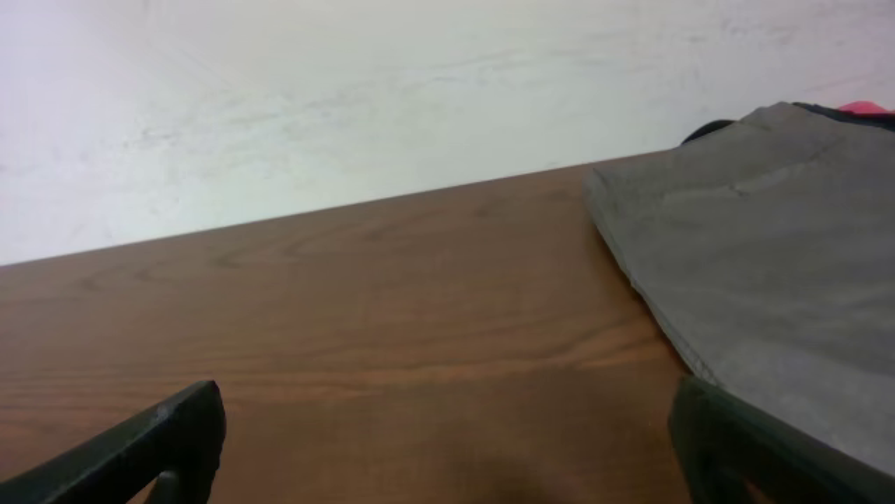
[request] Tell me how much farther the gripper must advance to line up with the grey cloth at [744, 219].
(A) 96 cm
(B) 51 cm
(C) 27 cm
[reply] C
[request] Find the left/right offset of the grey cloth at [744, 219] relative to the tips of the gripper.
(A) 24 cm to the right
(B) 24 cm to the left
[reply] A
